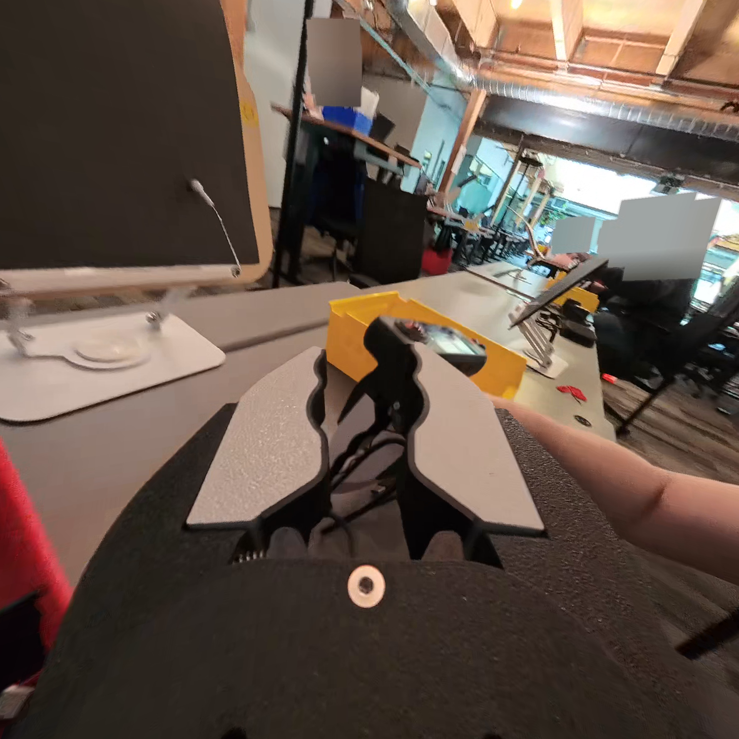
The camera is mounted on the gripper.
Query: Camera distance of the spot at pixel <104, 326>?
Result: I'd say 41.8 cm.
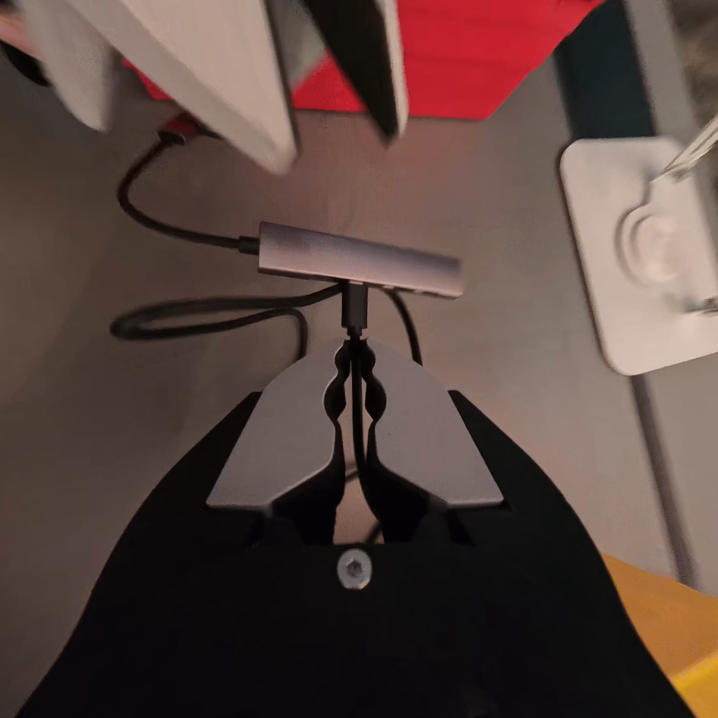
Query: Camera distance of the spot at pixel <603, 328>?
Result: I'd say 27.5 cm.
